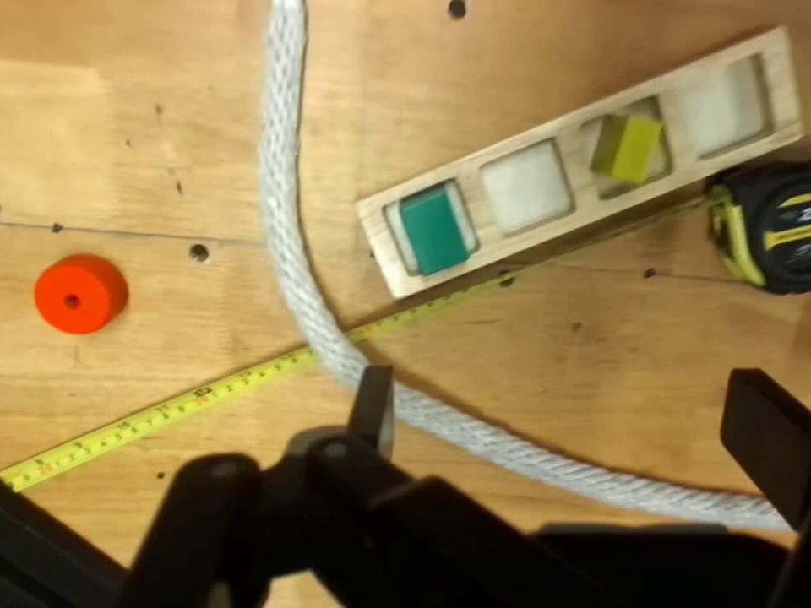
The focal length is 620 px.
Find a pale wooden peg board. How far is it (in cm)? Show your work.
Location: (692, 167)
Endpoints: (374, 252), (794, 80)
Size in the image = √((794 - 374)² + (252 - 80)²) = 454 px
True size ≈ 21.4 cm
Depth = focal length · true size / size in the image = 620 · 21.4 / 454 = 29.2 cm
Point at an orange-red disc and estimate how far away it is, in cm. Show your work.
Location: (80, 290)
Endpoints: (48, 323), (111, 264)
Size in the image = √((111 - 48)² + (323 - 264)²) = 86 px
True size ≈ 4.0 cm
Depth = focal length · true size / size in the image = 620 · 4.0 / 86 = 28.8 cm
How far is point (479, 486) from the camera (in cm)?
36.8
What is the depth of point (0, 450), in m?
0.343
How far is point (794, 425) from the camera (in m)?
0.129
